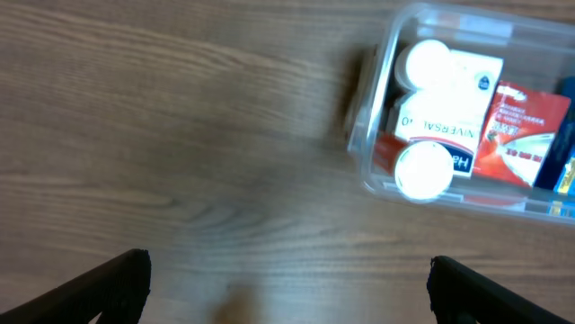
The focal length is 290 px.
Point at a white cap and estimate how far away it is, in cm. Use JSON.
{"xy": [424, 165], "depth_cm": 16.4}
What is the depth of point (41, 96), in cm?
28.5
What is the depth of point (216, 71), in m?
0.28
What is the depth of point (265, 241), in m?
0.32
